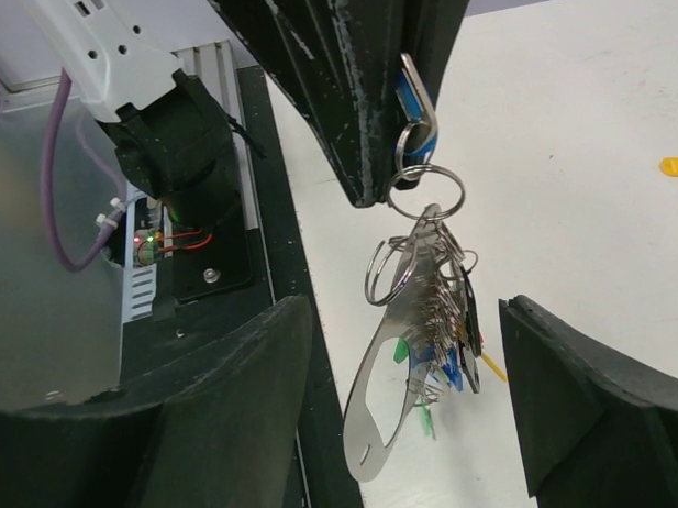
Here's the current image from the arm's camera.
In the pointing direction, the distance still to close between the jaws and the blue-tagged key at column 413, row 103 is 0.018 m.
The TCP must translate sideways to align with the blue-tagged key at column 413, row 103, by 0.002 m right.
